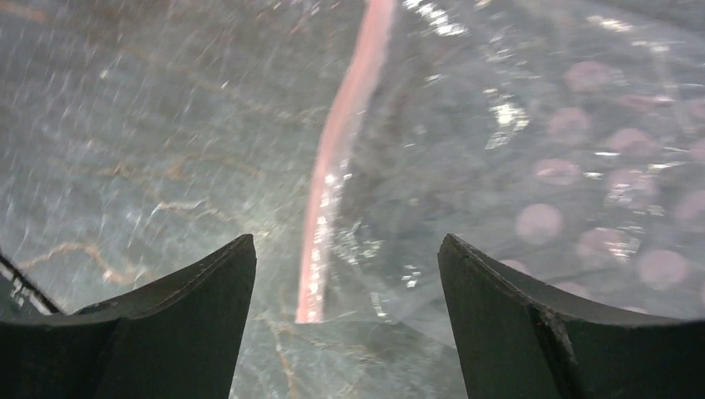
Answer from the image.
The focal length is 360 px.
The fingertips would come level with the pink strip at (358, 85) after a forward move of 15.2 cm.
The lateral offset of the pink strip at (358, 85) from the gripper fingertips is 0.7 cm right.
